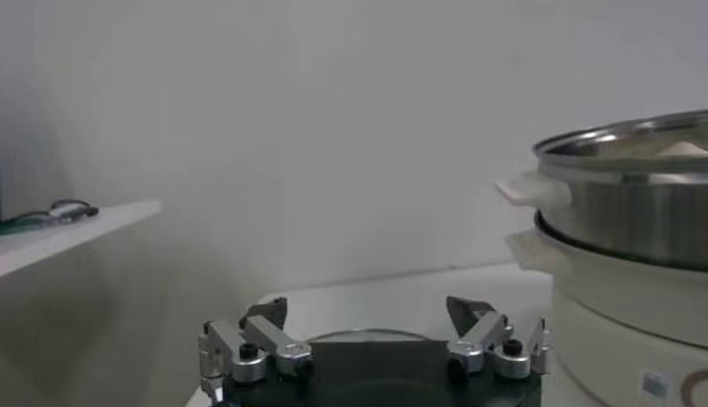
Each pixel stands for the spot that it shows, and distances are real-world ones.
(1) Tell me the distance between the point at (42, 321) and the point at (523, 36).
Solution: I get 40.2 inches.
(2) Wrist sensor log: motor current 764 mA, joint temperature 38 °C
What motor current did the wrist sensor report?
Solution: 764 mA
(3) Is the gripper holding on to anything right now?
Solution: No, nothing visible
(4) Estimate how far the steamer seen at (645, 195) lies from the point at (378, 12) in the physical scene.
Solution: Around 18.9 inches, point to point.
(5) What depth does the camera see the point at (139, 113) at?
Solution: Close to 26.5 inches.
(6) How far off is the point at (316, 291) from the point at (306, 47)?
Solution: Close to 15.9 inches.
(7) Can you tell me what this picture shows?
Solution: A robot gripper with open metal jaws faces a white surface against a plain pale wall, with a stacked cooking pot on the right and a white shelf holding a dark cable on the left.
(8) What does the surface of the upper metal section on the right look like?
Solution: It has a shiny, brushed silver finish.
